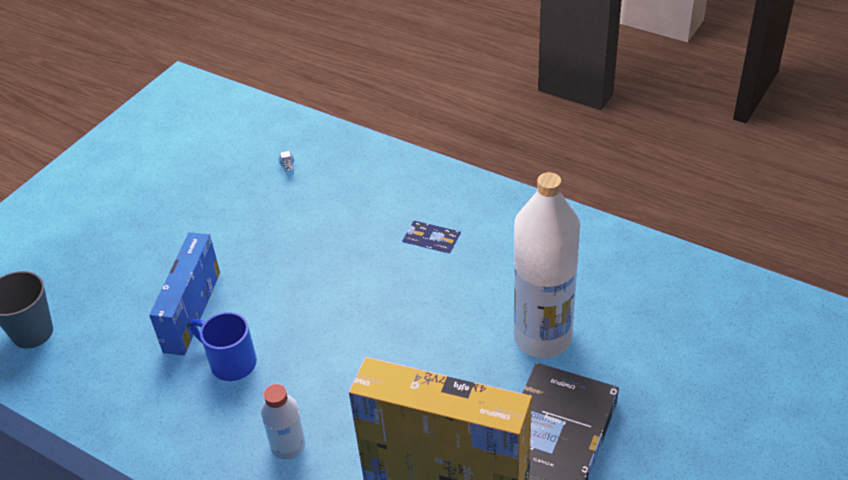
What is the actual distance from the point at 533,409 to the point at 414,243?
1.319 feet

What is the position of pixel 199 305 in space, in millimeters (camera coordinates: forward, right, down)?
(1642, -347, 101)

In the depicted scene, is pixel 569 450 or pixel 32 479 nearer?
pixel 32 479

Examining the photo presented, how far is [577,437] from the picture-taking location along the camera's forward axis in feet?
4.660

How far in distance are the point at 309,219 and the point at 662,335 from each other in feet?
2.023

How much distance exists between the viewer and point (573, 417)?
1.444 metres

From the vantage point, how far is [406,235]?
1.758 metres

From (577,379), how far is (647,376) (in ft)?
0.375

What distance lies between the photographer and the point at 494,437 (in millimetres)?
1152

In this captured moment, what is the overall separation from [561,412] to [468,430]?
1.065 feet

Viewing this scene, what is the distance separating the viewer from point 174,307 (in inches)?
61.13

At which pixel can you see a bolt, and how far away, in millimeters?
[287, 162], 1877 millimeters

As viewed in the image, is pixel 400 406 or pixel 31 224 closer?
pixel 400 406

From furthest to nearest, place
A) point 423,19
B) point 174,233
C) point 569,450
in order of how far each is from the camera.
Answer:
point 423,19
point 174,233
point 569,450

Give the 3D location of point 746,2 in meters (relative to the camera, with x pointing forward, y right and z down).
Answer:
(3.313, 1.006, -0.741)

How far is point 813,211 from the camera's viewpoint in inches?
104.13

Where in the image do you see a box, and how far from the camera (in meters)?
(185, 293), 1.581 meters

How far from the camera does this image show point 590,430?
1427 mm

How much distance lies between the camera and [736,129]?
288.3 centimetres
